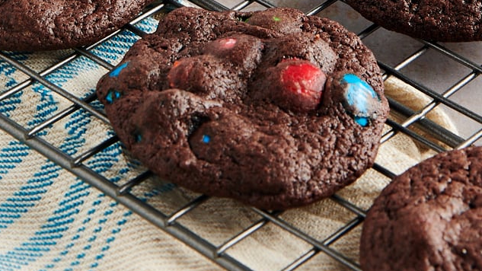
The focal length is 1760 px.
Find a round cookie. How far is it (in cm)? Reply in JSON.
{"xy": [250, 104], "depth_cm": 46.0}
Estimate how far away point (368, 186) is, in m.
0.461
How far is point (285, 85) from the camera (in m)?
0.456
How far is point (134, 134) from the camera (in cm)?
45.5
